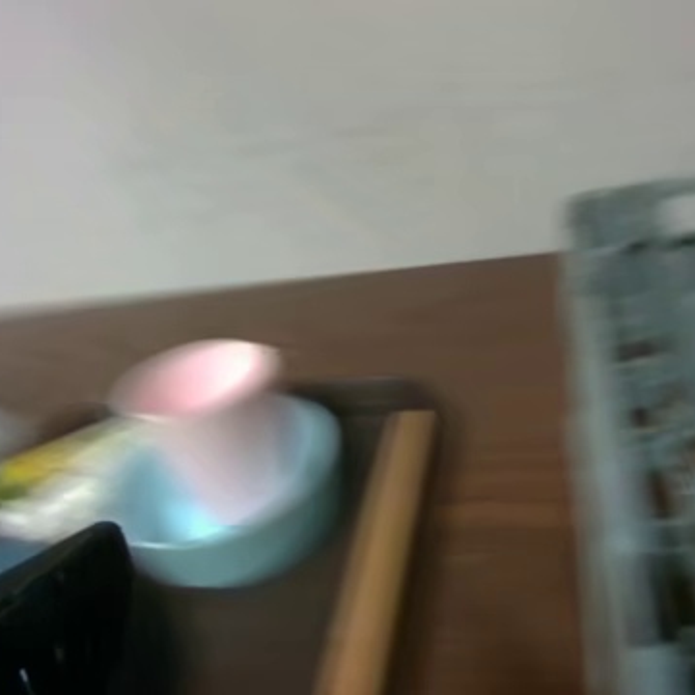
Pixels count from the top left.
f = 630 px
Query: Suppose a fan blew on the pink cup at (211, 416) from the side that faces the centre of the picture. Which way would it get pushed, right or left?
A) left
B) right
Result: A
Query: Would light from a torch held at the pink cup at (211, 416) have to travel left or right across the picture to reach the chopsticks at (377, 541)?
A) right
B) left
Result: A
